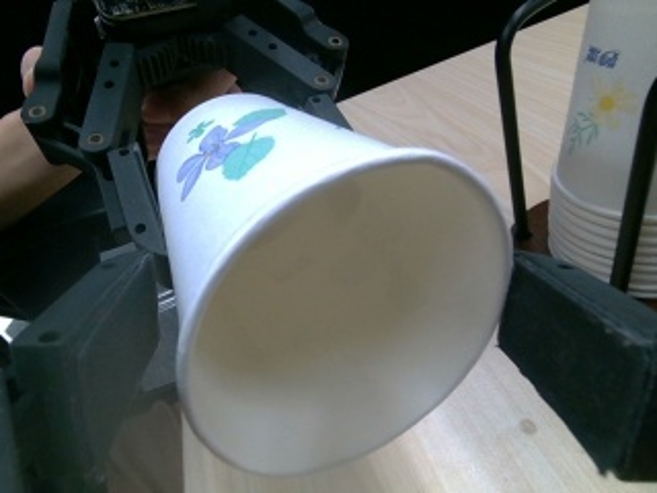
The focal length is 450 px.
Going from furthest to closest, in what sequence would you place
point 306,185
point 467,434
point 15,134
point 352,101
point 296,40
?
point 352,101
point 15,134
point 467,434
point 296,40
point 306,185

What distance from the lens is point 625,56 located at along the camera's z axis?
16.1cm

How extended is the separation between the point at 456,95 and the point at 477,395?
329 millimetres

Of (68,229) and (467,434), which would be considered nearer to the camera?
(467,434)

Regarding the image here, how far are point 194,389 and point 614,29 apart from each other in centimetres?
17.9

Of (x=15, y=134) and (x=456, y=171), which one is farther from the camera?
(x=15, y=134)

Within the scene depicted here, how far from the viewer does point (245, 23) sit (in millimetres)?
159

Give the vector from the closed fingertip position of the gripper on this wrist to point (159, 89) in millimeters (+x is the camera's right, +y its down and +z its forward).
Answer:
(-66, -69, 59)

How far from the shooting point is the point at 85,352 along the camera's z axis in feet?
0.19

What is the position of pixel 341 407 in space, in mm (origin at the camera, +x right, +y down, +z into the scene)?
(3, 37, 102)

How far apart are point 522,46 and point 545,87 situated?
0.11 metres

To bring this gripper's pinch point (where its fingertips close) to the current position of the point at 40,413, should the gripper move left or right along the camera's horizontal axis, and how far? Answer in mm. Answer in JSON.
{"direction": "left", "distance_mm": 38}

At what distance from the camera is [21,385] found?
5.7 cm

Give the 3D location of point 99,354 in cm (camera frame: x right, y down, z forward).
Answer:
(-3.4, 1.6, 6.4)

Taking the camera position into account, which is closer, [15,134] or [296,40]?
[296,40]

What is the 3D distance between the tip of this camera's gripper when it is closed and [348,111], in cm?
40.2

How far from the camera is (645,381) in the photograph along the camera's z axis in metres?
0.06

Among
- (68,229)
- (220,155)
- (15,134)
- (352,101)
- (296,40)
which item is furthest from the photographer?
(352,101)

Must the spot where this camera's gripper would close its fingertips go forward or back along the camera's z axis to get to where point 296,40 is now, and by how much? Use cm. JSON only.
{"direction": "forward", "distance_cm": 5.1}

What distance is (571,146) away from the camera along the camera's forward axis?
197 mm

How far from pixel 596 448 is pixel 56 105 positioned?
15.6 cm

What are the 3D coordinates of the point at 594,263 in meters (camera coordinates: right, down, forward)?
(0.118, 0.008, 0.210)

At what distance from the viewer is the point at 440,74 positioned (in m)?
0.50

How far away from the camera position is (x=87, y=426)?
0.06 meters

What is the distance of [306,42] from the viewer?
0.529 feet

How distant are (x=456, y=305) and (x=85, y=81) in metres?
0.14

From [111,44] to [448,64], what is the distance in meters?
0.45
